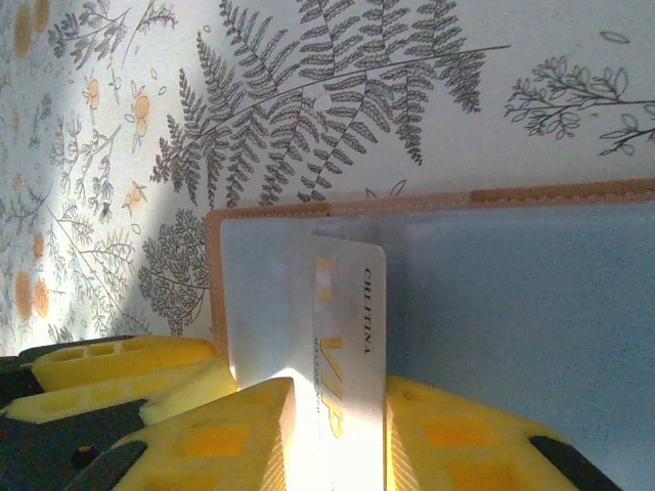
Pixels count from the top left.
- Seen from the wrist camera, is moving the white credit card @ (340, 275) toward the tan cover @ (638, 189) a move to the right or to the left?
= right
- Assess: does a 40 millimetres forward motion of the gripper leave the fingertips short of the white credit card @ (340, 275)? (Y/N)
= N.
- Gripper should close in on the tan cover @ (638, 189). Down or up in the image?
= up
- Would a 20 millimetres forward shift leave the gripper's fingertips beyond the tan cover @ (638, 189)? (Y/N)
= Y.
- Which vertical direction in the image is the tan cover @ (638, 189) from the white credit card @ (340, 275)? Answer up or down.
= up
